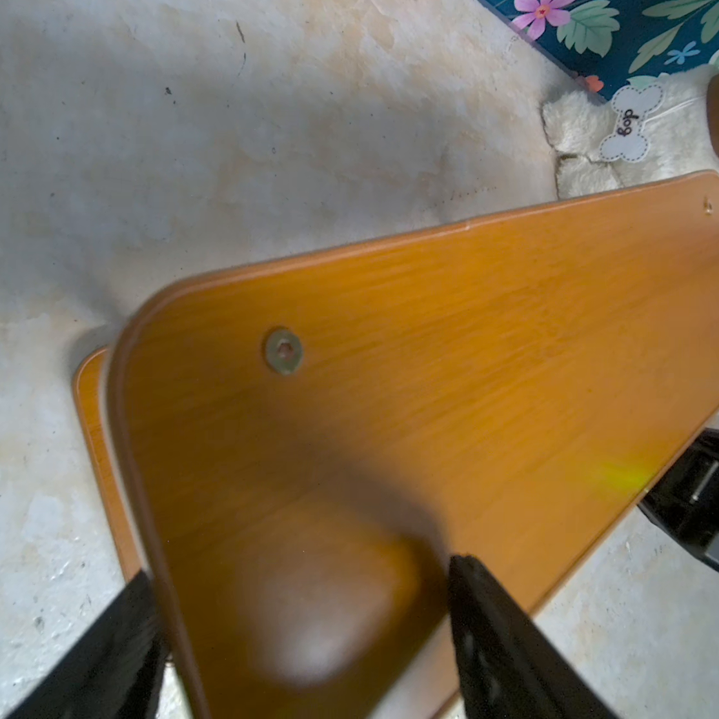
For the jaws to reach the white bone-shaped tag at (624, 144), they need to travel 25.7 cm to the right, 5.8 cm up and 32.7 cm forward.
